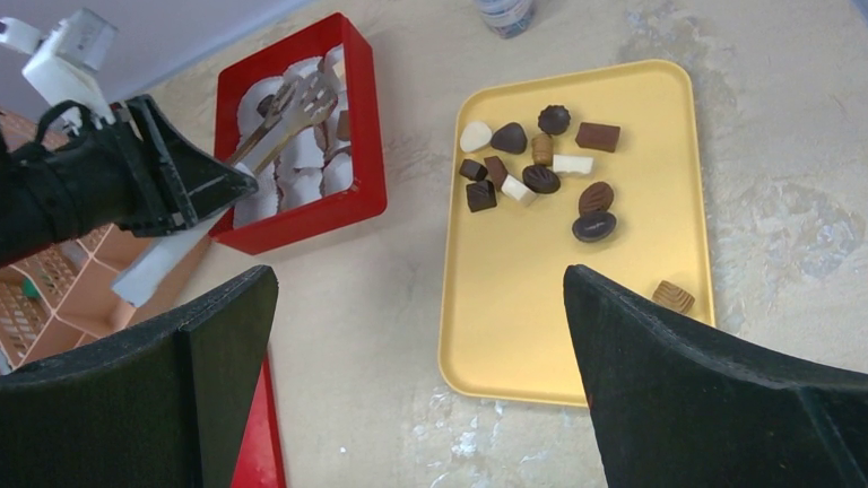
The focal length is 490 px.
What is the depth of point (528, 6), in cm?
51.7
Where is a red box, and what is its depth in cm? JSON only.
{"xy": [349, 206], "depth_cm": 50.8}
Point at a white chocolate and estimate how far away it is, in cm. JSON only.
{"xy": [476, 134], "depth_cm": 49.3}
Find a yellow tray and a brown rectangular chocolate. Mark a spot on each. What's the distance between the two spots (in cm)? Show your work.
Yellow tray: pixel (505, 353), depth ≈ 42.8 cm
Brown rectangular chocolate: pixel (596, 137), depth ≈ 44.0 cm
Gap in the image plane ≈ 20.8 cm
Depth gap = 44.0 - 42.8 = 1.2 cm
Distance = √(gap in the image plane² + depth gap²) = √(20.8² + 1.2²) = 20.8 cm
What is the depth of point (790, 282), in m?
0.358
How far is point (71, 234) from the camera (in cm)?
32.0
